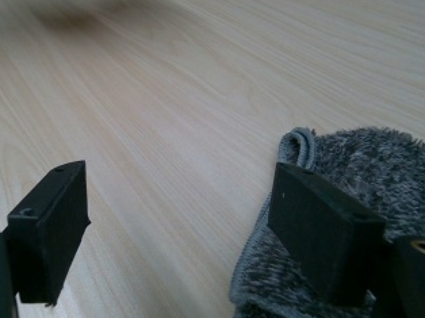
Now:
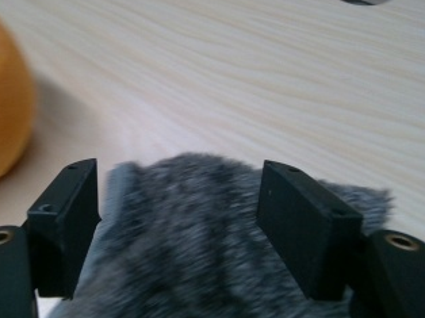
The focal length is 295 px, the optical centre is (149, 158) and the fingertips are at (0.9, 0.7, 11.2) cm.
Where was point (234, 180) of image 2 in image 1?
out of view
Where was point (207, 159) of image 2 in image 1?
[394, 133]
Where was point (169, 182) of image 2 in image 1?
[357, 150]
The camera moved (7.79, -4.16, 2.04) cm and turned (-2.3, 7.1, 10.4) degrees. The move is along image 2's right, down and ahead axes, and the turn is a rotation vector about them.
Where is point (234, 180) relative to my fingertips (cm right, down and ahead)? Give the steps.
Match in image 1: out of view, so can't triangulate
Depth by eye ≈ 14.3 cm
Right of the camera = (x - centre x) × depth / focal length = (234 - 149) × 14.3 / 295 = 4.1 cm
Down from the camera = (y - centre y) × depth / focal length = (180 - 158) × 14.3 / 295 = 1.1 cm
Offset = (right, down, depth) - fingertips = (4.1, 1.1, 14.3) - (0.9, 0.7, 11.2) = (3.2, 0.4, 3.1) cm
If I closed now, would that point be between the fingertips? no
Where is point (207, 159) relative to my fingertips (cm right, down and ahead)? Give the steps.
Match in image 1: (394, 133)
Lens distortion: small
Corrected for the turn = (394, 133) rotated by (2.3, -7.1, -10.4) degrees = (331, 86)
Parallax in x = 331 - 207 = 124 px
Pixels from centre = 331 - 149 = 182 px
Depth = (focal length × move right - pixels from centre × move ahead) / parallax = (295 × 7.79 - 182 × 2.04) / 124 = (2298.05 - 371.28) / 124 = 1926.77 / 124 = 15.5 cm
Right of the camera = (x - centre x) × depth / focal length = (207 - 149) × 15.5 / 295 = 3.0 cm
Down from the camera = (y - centre y) × depth / focal length = (159 - 158) × 15.5 / 295 = 0.1 cm
Offset = (right, down, depth) - fingertips = (3.0, 0.1, 15.5) - (0.9, 0.7, 11.2) = (2.1, -0.6, 4.3) cm
If I closed now, would that point be between the fingertips? no
